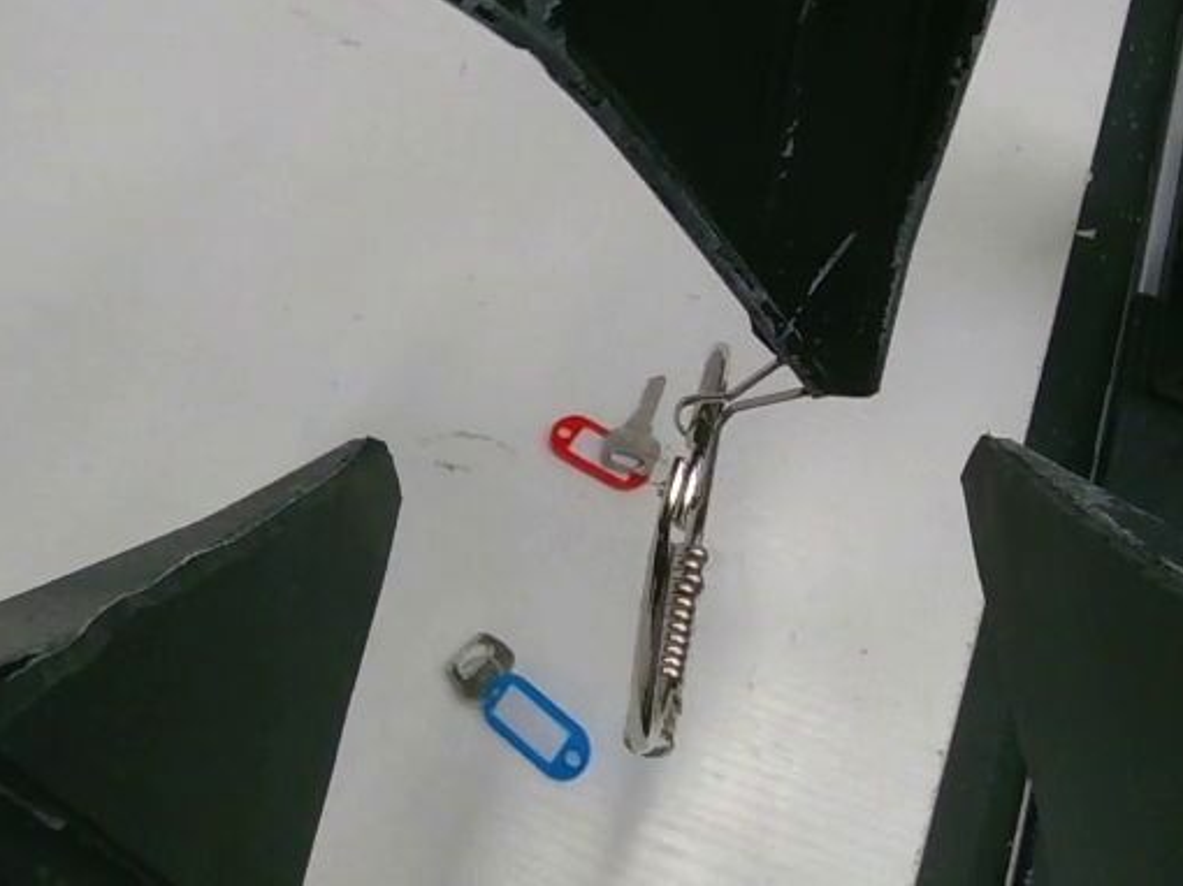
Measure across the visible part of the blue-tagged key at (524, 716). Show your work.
True size ~ 4.8 cm
Edge pixels: (490, 685), (583, 768)
Size in the image = sqrt((583 - 490)**2 + (768 - 685)**2) = 125 px
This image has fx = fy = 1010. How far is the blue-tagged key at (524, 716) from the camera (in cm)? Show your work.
Depth = focal length * true size / size in the image = 1010 * 4.8 / 125 = 38.8 cm
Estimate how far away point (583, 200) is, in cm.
52.5
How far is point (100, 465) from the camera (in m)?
0.433
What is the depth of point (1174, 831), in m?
0.085
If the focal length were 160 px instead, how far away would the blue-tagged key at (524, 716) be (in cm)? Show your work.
Depth = focal length * true size / size in the image = 160 * 4.8 / 125 = 6.1 cm
